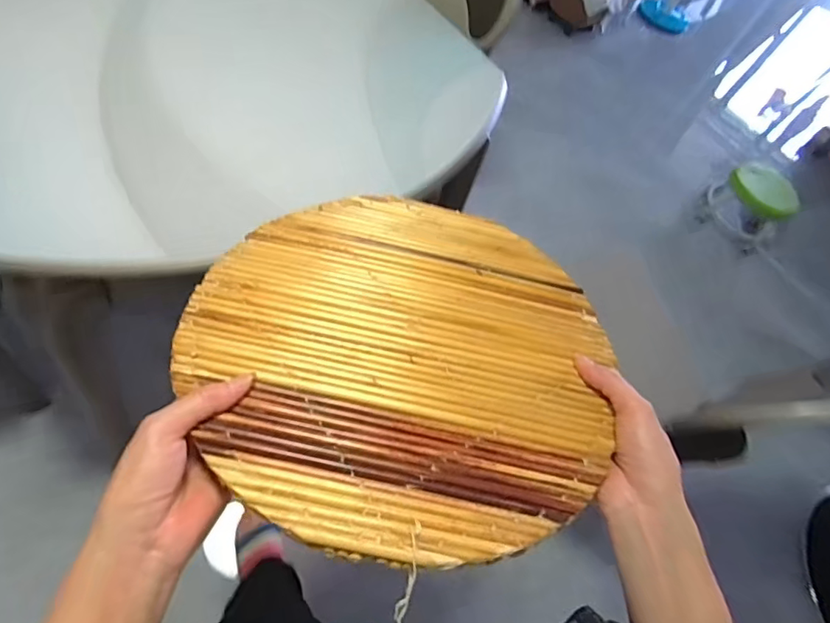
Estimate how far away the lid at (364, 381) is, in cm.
40.3
